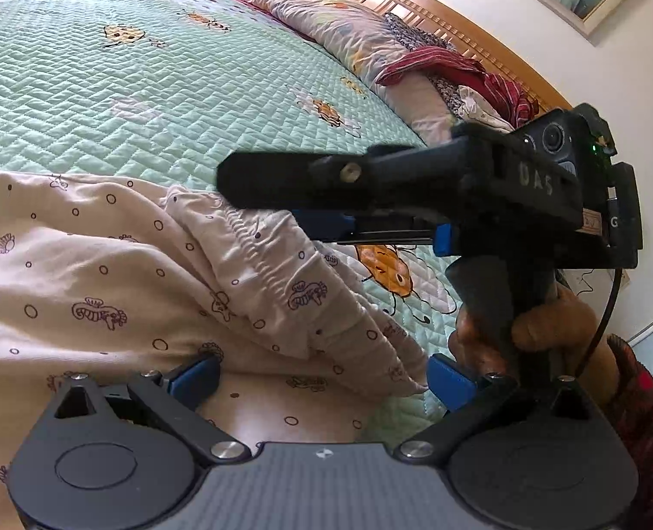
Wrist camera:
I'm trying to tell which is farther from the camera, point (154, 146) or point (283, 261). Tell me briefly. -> The more distant is point (154, 146).
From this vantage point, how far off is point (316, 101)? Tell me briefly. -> It's roughly 48.4 cm from the lens.
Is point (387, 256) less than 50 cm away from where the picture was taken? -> Yes
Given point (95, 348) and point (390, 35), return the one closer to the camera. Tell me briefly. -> Going with point (95, 348).
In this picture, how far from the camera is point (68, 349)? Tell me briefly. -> Approximately 9.3 cm.
